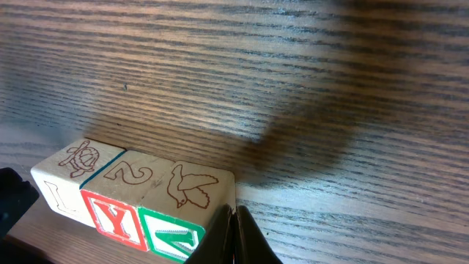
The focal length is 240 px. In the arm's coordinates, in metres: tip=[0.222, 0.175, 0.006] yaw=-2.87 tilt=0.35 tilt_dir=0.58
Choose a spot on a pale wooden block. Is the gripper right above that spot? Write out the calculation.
Pale wooden block: at (179, 204)
Where the gripper would land: (243, 190)
Gap right in the image ≈ -0.018 m
Gap up in the image ≈ 0.008 m (measured parallel to the ground, though from here the point appears below the landing spot)
Image right, in the arm's axes = (cos(yaw), sin(yaw)) = (cos(-2.87), sin(-2.87)) = (-0.963, -0.268)
Image up, in the arm's axes = (-sin(yaw), cos(yaw)) = (0.268, -0.963)
Move = gap right * image right + gap up * image up = -0.018 * (-0.963, -0.268) + 0.008 * (0.268, -0.963) = (0.019, -0.003) m
Target = tip + move = (0.222, 0.175) + (0.019, -0.003) = (0.241, 0.172) m
Length of the move = sqrt(0.019^2 + (-0.003)^2) = 0.019 m
Lined up (within 0.02 m)? 0.019 < 0.02, so yes
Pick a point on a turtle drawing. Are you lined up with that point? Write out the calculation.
Turtle drawing: at (83, 157)
Where the gripper would land: (243, 190)
Gap right in the image ≈ -0.077 m
Gap up in the image ≈ 0.009 m
Image right, in the arm's axes = (cos(yaw), sin(yaw)) = (cos(-2.87), sin(-2.87)) = (-0.963, -0.268)
Image up, in the arm's axes = (-sin(yaw), cos(yaw)) = (0.268, -0.963)
Move = gap right * image right + gap up * image up = -0.077 * (-0.963, -0.268) + 0.009 * (0.268, -0.963) = (0.077, 0.012) m
Target = tip + move = (0.222, 0.175) + (0.077, 0.012) = (0.299, 0.187) m
Length of the move = sqrt(0.077^2 + 0.012^2) = 0.078 m
Lined up (within 0.02 m)? 0.078 >= 0.02, so no
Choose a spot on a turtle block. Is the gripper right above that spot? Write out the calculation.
Turtle block: at (62, 171)
Where the gripper would land: (243, 190)
Gap right in the image ≈ -0.079 m
Gap up in the image ≈ 0.008 m
Image right, in the arm's axes = (cos(yaw), sin(yaw)) = (cos(-2.87), sin(-2.87)) = (-0.963, -0.268)
Image up, in the arm's axes = (-sin(yaw), cos(yaw)) = (0.268, -0.963)
Move = gap right * image right + gap up * image up = -0.079 * (-0.963, -0.268) + 0.008 * (0.268, -0.963) = (0.078, 0.013) m
Target = tip + move = (0.222, 0.175) + (0.078, 0.013) = (0.300, 0.188) m
Length of the move = sqrt(0.078^2 + 0.013^2) = 0.079 m
Lined up (within 0.02 m)? 0.079 >= 0.02, so no
